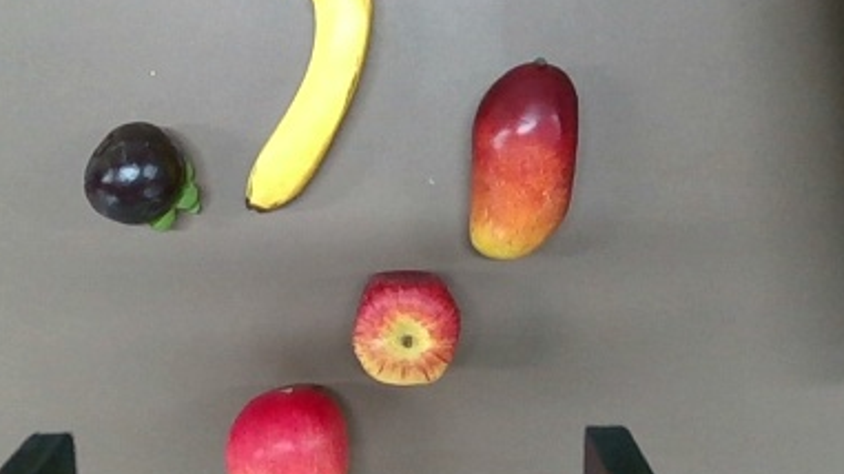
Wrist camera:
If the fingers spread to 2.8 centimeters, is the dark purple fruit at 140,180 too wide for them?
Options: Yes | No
Yes
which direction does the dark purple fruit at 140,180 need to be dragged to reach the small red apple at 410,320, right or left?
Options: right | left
right
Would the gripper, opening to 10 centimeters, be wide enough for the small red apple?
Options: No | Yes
Yes
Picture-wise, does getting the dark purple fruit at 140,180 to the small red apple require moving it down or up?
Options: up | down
down
